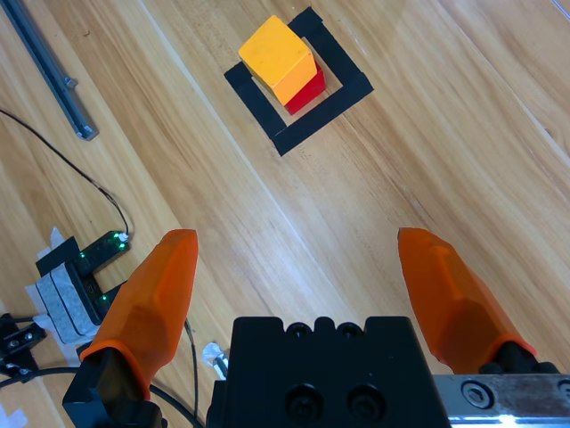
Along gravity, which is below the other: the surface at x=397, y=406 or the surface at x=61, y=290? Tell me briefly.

The surface at x=61, y=290 is lower.

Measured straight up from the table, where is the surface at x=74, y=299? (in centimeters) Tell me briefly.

It's 2.0 centimeters up.

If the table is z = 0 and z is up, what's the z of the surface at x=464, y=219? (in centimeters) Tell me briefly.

It's 0.0 centimeters up.

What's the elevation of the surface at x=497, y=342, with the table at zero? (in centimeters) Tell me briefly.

Its height is 21.5 centimeters.

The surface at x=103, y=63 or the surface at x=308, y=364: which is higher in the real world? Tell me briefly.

It's the surface at x=308, y=364.

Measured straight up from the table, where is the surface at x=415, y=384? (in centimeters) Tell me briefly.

It's 24.3 centimeters up.

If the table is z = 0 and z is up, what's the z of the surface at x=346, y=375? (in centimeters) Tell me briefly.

Its height is 24.4 centimeters.

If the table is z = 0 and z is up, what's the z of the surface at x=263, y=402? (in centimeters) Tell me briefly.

Its height is 25.1 centimeters.

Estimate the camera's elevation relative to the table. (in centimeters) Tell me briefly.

The camera is at 31.5 centimeters.

